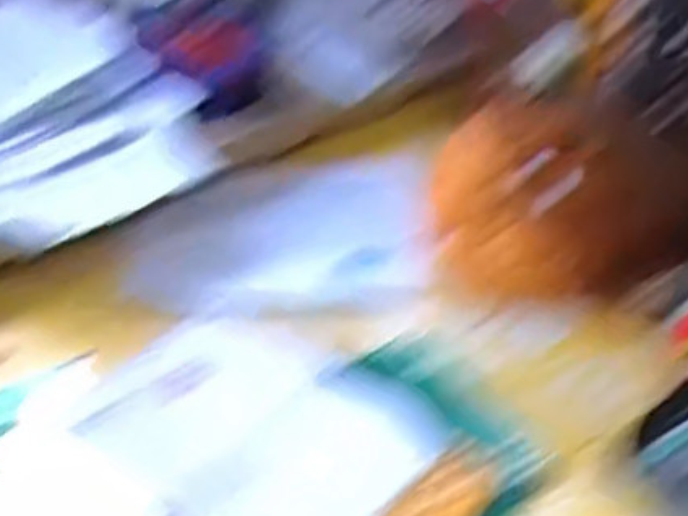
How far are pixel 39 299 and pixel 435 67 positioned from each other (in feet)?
1.610

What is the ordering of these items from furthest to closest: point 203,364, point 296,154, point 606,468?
point 296,154, point 203,364, point 606,468

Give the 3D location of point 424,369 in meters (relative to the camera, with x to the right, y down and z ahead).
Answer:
(0.071, 0.098, 0.908)

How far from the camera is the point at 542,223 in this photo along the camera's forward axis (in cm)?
93.3

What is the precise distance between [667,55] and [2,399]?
623 millimetres

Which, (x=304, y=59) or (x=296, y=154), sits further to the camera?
(x=304, y=59)

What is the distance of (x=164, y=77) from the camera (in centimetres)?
110.1

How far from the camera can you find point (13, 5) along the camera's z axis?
122.5 cm

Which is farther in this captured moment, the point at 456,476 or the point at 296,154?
the point at 296,154

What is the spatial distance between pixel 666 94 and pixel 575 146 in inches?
3.52

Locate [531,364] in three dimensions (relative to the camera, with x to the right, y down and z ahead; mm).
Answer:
(166, 94, 908)

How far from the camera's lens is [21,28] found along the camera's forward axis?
1189 mm

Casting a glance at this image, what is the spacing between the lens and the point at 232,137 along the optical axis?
3.600ft

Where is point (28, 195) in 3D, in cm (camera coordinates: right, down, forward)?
(-29.9, -5.8, 100.6)

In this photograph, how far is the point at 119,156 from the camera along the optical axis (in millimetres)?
1047

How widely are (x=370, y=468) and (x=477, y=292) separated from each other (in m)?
0.228

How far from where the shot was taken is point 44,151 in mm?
1043

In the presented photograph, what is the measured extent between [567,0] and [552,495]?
419 millimetres

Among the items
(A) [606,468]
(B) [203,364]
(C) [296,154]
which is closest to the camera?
(A) [606,468]

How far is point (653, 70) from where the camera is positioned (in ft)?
2.825

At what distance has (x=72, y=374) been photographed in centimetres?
89.6

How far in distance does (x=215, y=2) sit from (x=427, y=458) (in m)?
0.671

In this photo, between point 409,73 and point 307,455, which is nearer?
point 307,455
